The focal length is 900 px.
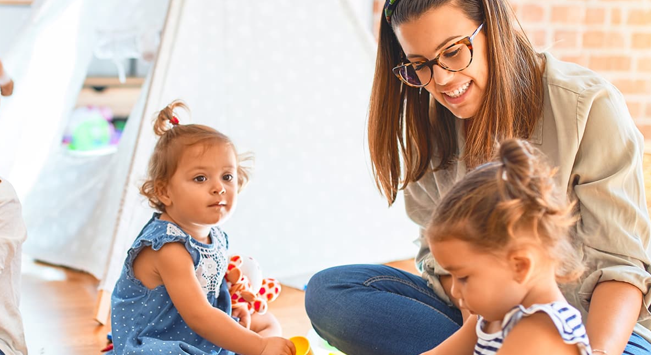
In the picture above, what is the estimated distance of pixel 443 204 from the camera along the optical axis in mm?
1032

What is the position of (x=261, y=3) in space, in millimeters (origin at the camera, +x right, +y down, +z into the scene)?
(-166, -452, 2346)

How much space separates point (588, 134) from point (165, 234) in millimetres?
676

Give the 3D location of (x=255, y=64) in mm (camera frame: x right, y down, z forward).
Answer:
(-182, -291, 2320)

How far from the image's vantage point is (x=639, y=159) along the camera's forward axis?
1316 millimetres

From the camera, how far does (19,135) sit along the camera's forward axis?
2.57m

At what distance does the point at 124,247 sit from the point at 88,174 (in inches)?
18.6

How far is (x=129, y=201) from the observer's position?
2.02 meters

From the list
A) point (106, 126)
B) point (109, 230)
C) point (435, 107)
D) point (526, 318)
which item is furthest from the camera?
point (106, 126)

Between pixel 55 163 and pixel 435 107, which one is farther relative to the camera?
pixel 55 163

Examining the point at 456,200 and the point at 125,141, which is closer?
the point at 456,200

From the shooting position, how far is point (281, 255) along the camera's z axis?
2.32 metres

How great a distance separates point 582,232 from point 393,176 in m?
0.31

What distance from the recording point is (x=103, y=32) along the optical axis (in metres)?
2.47

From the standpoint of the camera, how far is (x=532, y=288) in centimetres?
104

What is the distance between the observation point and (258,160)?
2.33m

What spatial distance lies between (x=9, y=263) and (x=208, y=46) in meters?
0.92

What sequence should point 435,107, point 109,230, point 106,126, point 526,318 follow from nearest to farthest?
point 526,318
point 435,107
point 109,230
point 106,126

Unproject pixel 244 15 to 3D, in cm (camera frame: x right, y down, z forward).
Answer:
(-21, -41, 230)

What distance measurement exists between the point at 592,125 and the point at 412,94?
0.92 ft

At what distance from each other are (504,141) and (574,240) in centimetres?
30

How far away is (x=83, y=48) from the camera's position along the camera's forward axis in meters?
2.54

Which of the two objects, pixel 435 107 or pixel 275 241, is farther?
pixel 275 241
